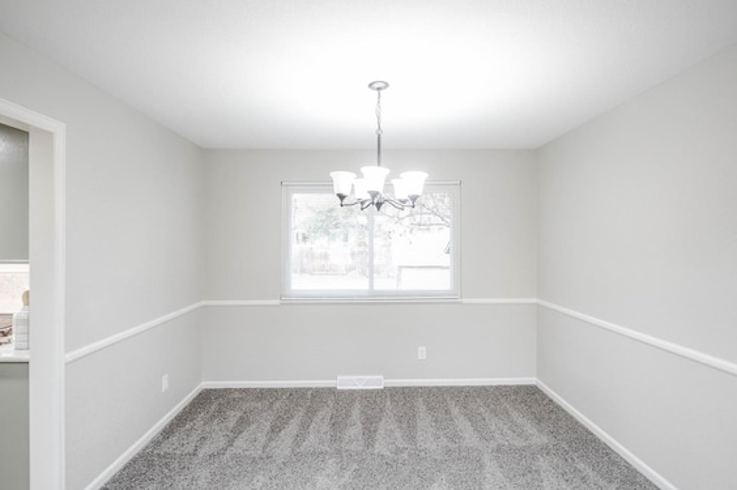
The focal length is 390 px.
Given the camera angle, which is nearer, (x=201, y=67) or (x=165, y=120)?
(x=201, y=67)

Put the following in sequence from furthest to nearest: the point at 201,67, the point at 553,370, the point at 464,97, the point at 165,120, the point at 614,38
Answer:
1. the point at 553,370
2. the point at 165,120
3. the point at 464,97
4. the point at 201,67
5. the point at 614,38

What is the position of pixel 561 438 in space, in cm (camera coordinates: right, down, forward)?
(146, 146, 293)

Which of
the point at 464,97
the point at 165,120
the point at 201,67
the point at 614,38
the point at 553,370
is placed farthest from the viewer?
the point at 553,370

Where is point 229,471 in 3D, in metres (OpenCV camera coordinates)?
(-0.90, 1.47, 2.55)

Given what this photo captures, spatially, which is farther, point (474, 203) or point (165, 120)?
point (474, 203)

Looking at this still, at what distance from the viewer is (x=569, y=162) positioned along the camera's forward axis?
11.1 ft

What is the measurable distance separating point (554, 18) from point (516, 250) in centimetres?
274

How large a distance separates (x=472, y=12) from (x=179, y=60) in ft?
4.90

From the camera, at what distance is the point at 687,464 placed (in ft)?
6.98

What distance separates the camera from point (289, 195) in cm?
408

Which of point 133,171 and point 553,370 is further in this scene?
point 553,370

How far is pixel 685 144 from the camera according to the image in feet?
7.13

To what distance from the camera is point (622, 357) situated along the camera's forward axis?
8.80 feet

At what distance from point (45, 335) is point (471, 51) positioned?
8.69 ft

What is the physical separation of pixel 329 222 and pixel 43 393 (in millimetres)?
2625

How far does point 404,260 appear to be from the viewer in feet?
13.6

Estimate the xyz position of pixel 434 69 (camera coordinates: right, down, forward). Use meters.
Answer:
(0.36, -0.96, 2.15)

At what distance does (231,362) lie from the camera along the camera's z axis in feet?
13.3

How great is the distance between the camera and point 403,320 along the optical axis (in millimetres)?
4061

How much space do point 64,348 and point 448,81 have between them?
2.62 m

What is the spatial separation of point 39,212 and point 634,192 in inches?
140

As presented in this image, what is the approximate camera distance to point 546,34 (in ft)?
5.84
